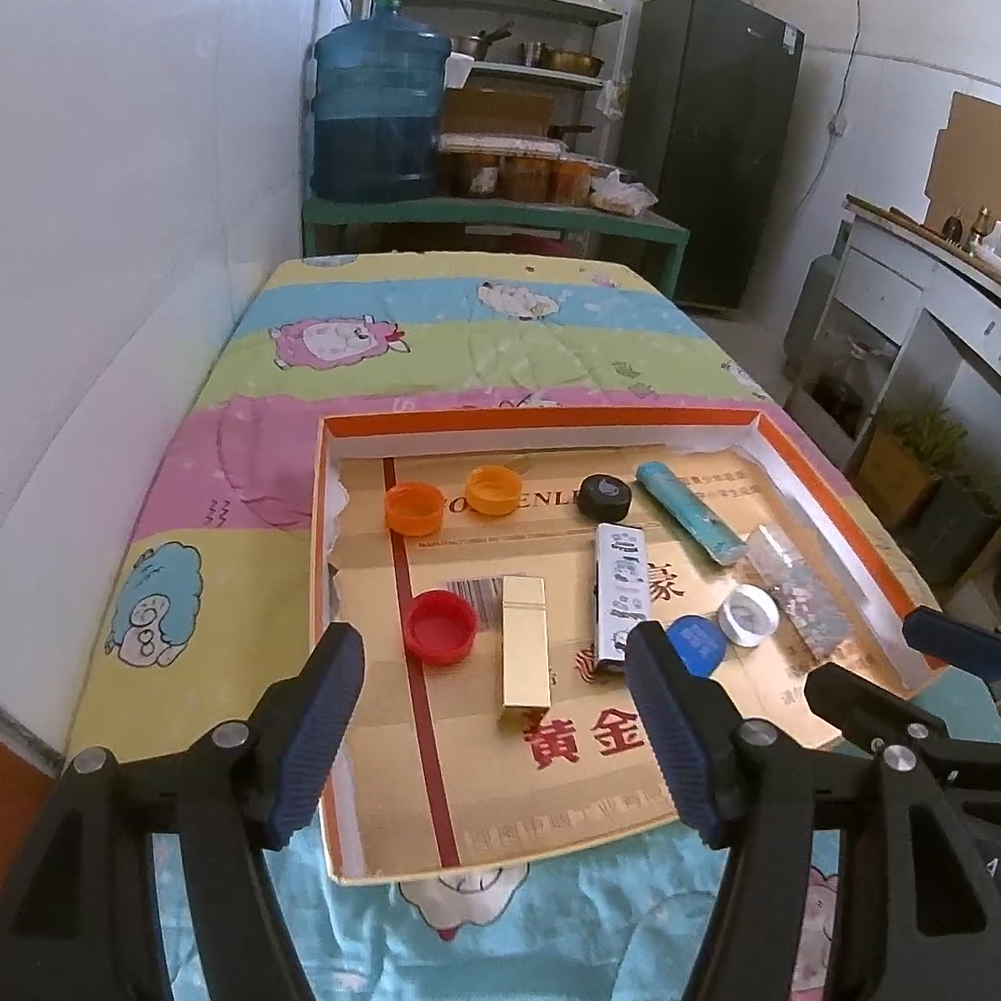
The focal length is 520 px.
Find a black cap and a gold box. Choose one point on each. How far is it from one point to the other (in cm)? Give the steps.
Black cap: pixel (607, 496), depth ≈ 27.4 cm
Gold box: pixel (526, 651), depth ≈ 19.2 cm
Difference in the image plane ≈ 7.7 cm
Depth difference = 27.4 − 19.2 = 8.2 cm
Straight-line distance = √(difference in the image plane² + depth difference²) = √(7.7² + 8.2²) = 11.2 cm
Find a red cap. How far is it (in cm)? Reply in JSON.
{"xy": [442, 626], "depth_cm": 21.0}
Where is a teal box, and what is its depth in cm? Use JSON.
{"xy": [689, 513], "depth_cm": 27.3}
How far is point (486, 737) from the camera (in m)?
0.183
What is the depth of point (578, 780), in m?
0.173
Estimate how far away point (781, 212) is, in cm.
181.1
